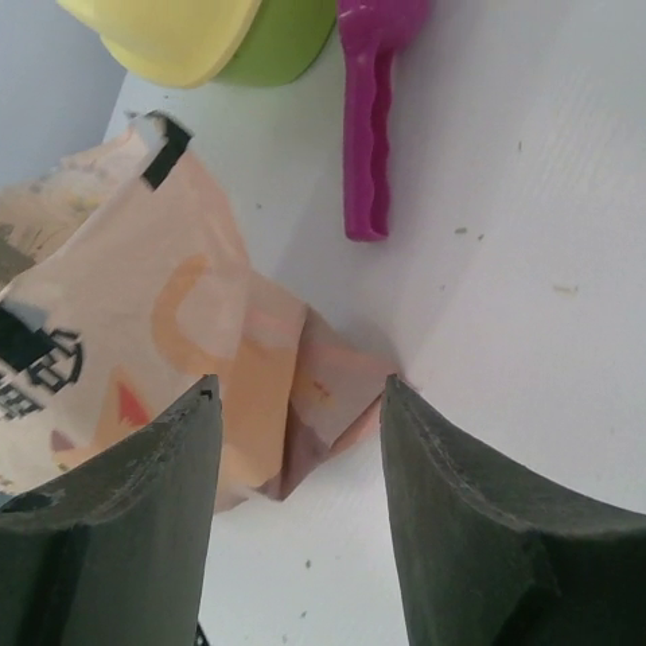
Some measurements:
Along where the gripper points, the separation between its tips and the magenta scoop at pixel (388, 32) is 259 mm.
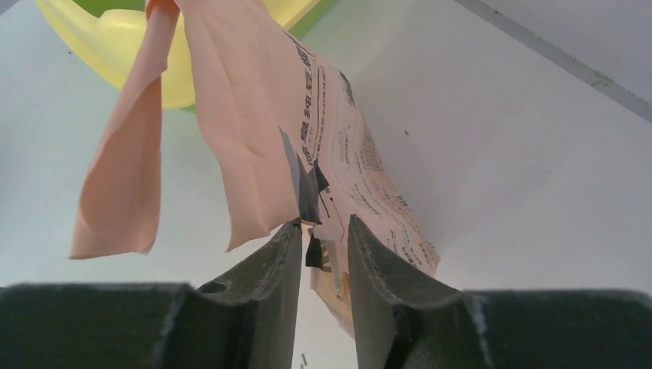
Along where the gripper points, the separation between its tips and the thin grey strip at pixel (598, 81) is 247 mm.
